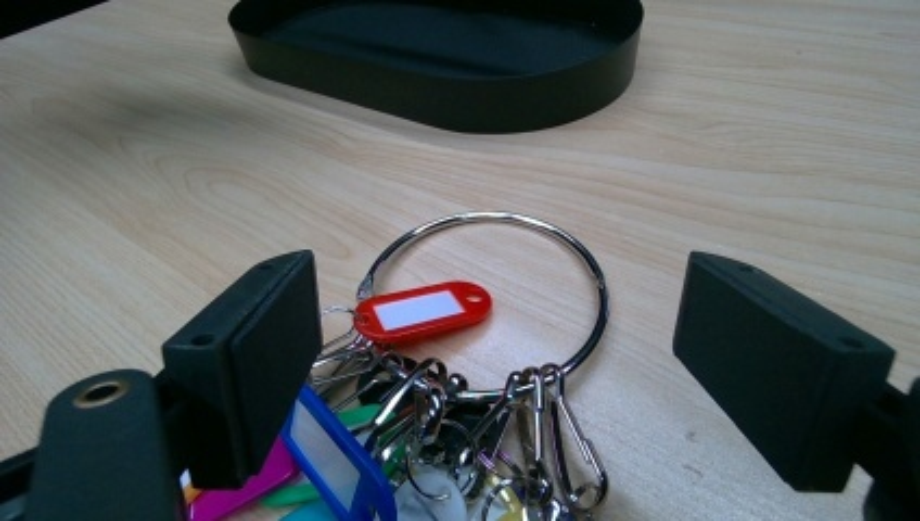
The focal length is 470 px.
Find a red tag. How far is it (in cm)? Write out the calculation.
Position in the image: (406, 315)
Edges: (357, 326), (489, 299)
Span in the image = √((489 - 357)² + (326 - 299)²) = 135 px
True span ≈ 4.5 cm
Distance = focal length · true span / span in the image = 470 · 4.5 / 135 = 15.7 cm
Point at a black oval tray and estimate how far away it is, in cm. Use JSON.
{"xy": [495, 66], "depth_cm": 29.0}
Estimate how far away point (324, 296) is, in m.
0.177
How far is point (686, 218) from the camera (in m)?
0.185
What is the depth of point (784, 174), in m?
0.197
